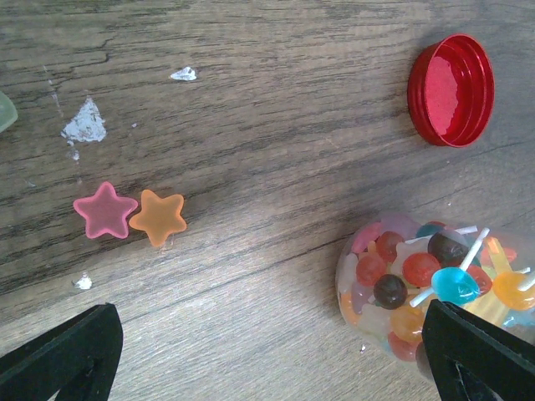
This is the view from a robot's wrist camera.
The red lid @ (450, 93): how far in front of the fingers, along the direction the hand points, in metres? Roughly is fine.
roughly 0.14 m
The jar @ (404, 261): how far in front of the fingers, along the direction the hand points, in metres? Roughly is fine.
roughly 0.05 m
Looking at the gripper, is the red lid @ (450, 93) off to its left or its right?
right
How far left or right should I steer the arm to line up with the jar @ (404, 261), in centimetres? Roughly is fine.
right by 6 cm
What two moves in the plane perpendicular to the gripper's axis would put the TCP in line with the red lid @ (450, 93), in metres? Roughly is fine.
right by 0.11 m; up by 0.05 m
